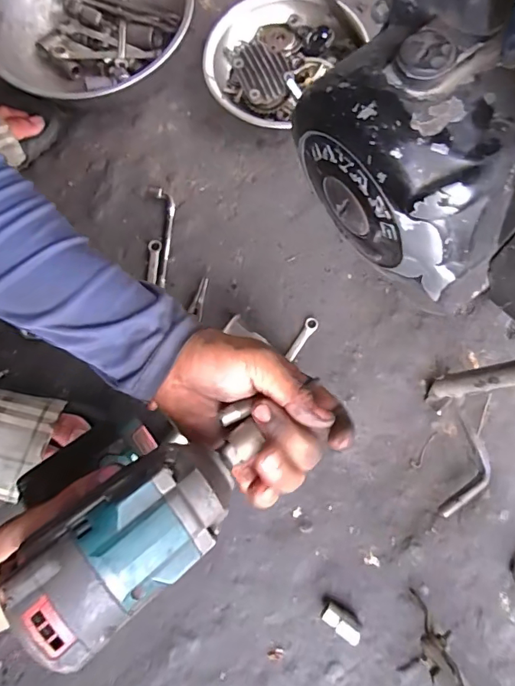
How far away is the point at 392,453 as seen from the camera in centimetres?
50.9

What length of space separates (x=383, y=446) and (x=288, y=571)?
16.5 centimetres

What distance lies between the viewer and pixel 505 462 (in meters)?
0.49

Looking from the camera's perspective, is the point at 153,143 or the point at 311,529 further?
the point at 153,143

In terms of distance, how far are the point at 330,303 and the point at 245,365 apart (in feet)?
0.90

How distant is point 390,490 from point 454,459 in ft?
0.26

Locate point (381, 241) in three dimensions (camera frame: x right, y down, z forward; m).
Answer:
(0.067, -0.055, 0.235)

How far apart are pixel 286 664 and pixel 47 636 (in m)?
0.34

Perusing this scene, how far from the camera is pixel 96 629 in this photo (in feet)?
0.76

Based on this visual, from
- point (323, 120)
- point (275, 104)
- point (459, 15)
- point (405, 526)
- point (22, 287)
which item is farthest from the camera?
point (275, 104)

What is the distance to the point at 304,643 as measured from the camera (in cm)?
47.9

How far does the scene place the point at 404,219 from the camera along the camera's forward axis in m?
0.20

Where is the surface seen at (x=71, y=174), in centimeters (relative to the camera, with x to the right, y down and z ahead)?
(-24.1, -22.3, 60.5)

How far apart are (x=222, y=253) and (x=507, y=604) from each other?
1.624 feet

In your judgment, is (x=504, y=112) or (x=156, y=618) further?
(x=156, y=618)

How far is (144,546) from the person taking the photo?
9.42 inches

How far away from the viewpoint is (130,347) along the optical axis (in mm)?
312

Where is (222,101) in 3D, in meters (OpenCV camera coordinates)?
(-0.042, -0.308, 0.563)

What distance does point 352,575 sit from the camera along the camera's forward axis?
486 millimetres

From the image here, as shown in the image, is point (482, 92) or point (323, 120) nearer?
point (482, 92)

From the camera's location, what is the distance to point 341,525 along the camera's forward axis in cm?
49.5

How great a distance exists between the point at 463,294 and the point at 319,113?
123 millimetres

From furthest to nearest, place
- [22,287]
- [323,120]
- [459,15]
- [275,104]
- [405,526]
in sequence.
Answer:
[275,104]
[405,526]
[22,287]
[323,120]
[459,15]
